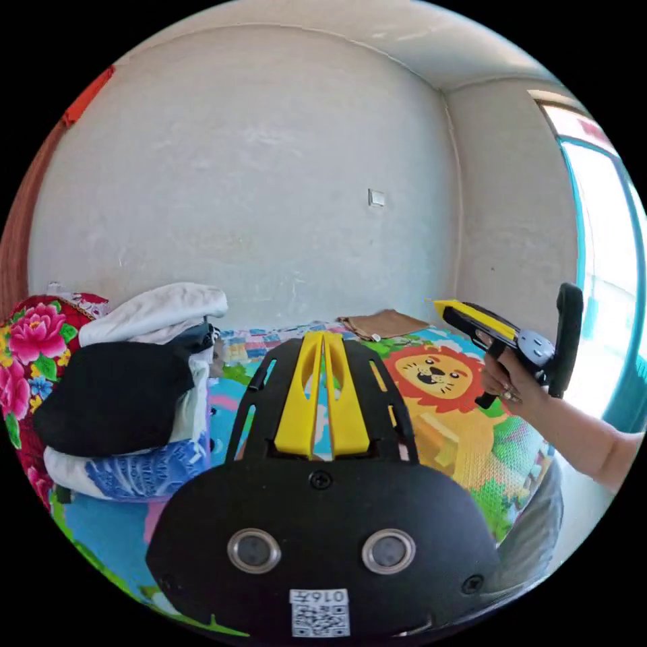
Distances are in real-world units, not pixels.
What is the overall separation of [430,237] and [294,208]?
1140 mm

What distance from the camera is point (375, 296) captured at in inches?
50.31

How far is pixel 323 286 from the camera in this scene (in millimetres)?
1090

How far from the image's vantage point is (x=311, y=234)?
948 mm

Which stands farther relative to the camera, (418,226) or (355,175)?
(418,226)

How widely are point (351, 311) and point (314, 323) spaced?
26.9 centimetres

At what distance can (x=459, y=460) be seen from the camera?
0.257 m

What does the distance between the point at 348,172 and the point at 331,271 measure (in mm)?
618

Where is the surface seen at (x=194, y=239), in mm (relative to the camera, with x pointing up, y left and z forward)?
(420, 614, 712)

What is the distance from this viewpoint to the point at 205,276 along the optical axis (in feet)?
2.616

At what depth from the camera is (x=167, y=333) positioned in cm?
40.0

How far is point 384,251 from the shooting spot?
3.866 feet

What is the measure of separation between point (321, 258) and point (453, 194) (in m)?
1.567

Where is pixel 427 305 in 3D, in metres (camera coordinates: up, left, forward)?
(0.208, -0.943, 1.570)

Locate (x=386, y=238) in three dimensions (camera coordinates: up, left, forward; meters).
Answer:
(0.602, -0.419, 1.152)

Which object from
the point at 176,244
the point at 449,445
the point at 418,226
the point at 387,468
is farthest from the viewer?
the point at 418,226

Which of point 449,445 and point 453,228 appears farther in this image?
point 453,228

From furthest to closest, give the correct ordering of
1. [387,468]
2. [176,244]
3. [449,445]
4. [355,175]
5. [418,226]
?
[418,226], [355,175], [176,244], [449,445], [387,468]

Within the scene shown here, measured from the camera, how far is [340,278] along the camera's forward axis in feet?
3.660

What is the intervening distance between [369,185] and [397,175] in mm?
289

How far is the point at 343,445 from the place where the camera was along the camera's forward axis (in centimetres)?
6.0

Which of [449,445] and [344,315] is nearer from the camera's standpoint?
[449,445]

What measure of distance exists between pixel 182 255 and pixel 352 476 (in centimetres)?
103.1
